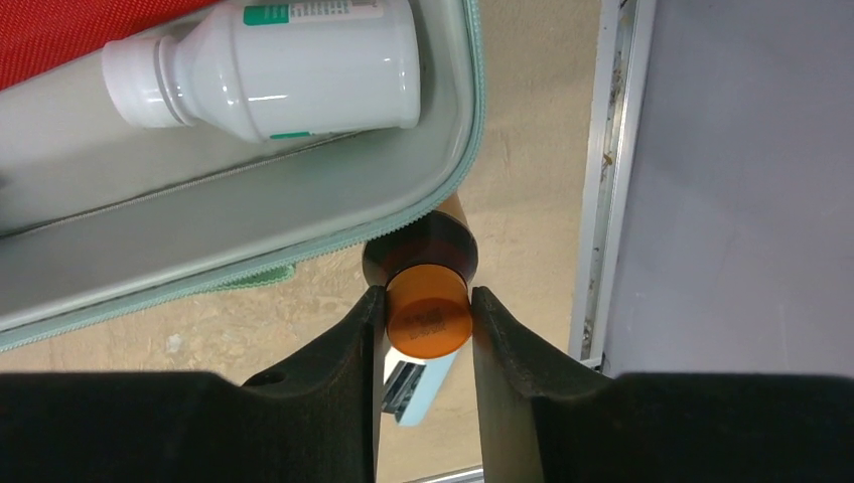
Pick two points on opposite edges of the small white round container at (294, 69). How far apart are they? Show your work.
Real size ≈ 9.9 cm
Opposite edges: (104, 77), (419, 66)
Apparent size = √((419 - 104)² + (77 - 66)²) = 315 px
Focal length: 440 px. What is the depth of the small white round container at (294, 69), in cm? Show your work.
Distance = focal length · real size / apparent size = 440 · 9.9 / 315 = 13.8 cm
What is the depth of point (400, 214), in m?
0.136
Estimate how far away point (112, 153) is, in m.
0.179
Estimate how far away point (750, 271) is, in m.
0.216
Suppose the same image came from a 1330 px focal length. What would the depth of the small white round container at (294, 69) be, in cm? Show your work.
Distance = focal length · real size / apparent size = 1330 · 9.9 / 315 = 41.8 cm
